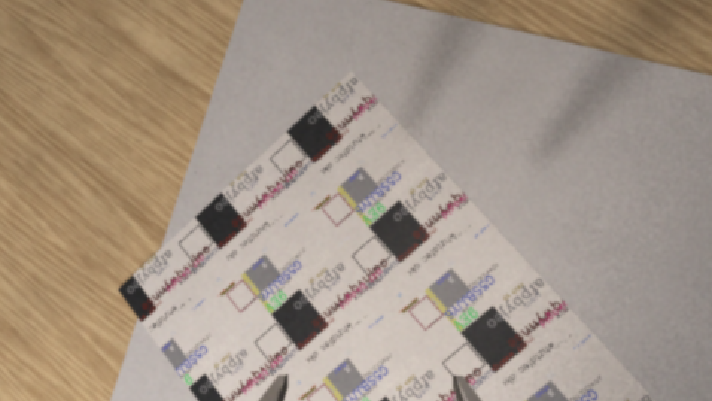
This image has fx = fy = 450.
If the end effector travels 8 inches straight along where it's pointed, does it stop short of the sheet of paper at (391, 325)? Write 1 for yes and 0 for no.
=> 0
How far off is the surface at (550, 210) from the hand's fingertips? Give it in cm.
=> 14.8 centimetres
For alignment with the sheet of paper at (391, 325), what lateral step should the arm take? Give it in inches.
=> 0.5 inches right
